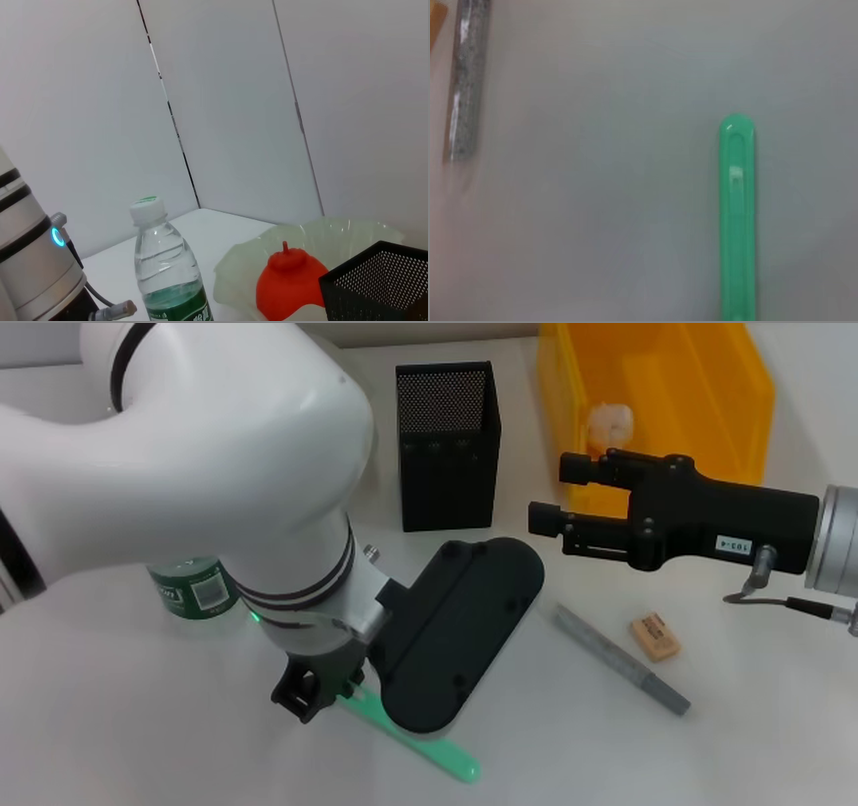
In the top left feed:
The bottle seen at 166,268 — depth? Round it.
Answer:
15 in
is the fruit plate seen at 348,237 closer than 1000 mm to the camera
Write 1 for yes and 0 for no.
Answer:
1
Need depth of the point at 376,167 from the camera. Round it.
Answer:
20 in
